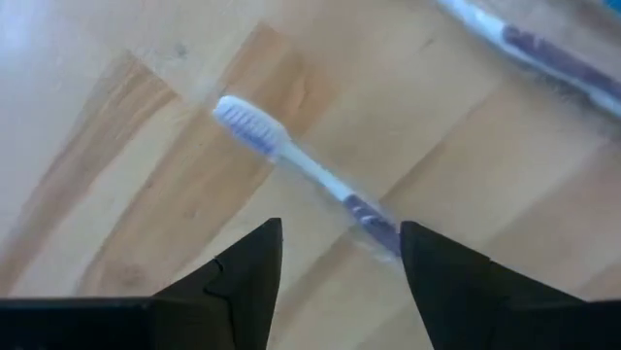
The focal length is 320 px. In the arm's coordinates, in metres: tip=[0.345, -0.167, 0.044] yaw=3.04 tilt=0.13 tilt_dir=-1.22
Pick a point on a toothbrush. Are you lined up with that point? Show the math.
Toothbrush: pixel (250, 124)
Spot straight below the gripper: (338, 177)
Offset right in the image ≈ -0.052 m
Offset up in the image ≈ 0.032 m
Image right, in the arm's axes = (cos(yaw), sin(yaw)) = (cos(3.04), sin(3.04)) = (-0.995, 0.101)
Image up, in the arm's axes = (-sin(yaw), cos(yaw)) = (-0.101, -0.995)
Move = offset right · image right + offset up · image up = -0.052 · (-0.995, 0.101) + 0.032 · (-0.101, -0.995) = (0.049, -0.037) m
New position = tip + move = (0.345, -0.167) + (0.049, -0.037) = (0.394, -0.204) m
Length of the move = √(0.049² + (-0.037)²) = 0.061 m
Lined up (within 0.02 m)? 0.061 ≥ 0.02, so no
